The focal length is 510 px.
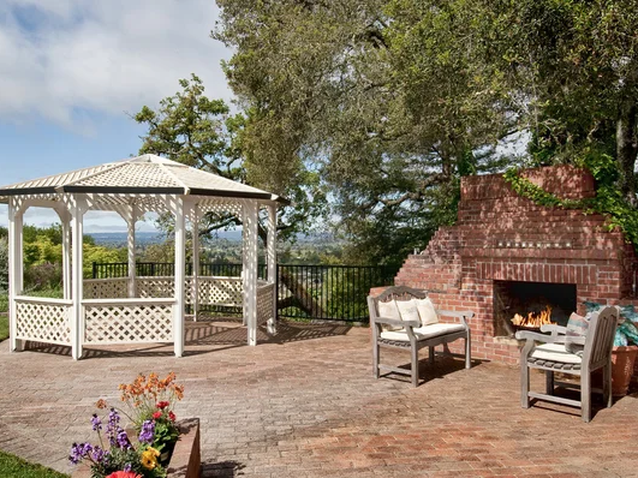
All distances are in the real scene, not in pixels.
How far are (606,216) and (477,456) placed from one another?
3.97 metres

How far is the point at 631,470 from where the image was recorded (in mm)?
3804

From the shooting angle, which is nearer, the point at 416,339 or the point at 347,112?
the point at 416,339

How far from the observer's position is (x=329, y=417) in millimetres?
4999

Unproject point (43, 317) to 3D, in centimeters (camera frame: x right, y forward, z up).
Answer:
(-433, 800, -124)

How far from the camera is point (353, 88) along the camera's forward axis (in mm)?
9937

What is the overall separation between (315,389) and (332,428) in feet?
4.47

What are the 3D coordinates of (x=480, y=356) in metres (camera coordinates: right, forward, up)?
(2.35, 7.56, -1.71)

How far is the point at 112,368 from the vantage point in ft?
23.7

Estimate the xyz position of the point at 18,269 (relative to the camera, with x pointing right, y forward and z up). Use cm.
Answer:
(-500, 846, -51)

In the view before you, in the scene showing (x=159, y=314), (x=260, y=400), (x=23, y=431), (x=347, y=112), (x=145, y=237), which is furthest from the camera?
(x=145, y=237)

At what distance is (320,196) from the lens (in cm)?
1545

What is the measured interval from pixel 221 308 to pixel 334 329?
569 cm

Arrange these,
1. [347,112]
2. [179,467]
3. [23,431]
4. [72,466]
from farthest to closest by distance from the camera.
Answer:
[347,112]
[23,431]
[72,466]
[179,467]

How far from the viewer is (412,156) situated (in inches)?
525

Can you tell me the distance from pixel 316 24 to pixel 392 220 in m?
5.99

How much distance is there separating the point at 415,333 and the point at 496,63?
335 centimetres

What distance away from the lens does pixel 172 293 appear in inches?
470

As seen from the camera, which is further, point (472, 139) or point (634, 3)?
point (472, 139)

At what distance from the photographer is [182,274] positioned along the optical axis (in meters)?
7.85

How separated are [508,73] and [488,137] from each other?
1.56 metres

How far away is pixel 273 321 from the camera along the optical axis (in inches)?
399

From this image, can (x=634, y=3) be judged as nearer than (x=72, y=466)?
No
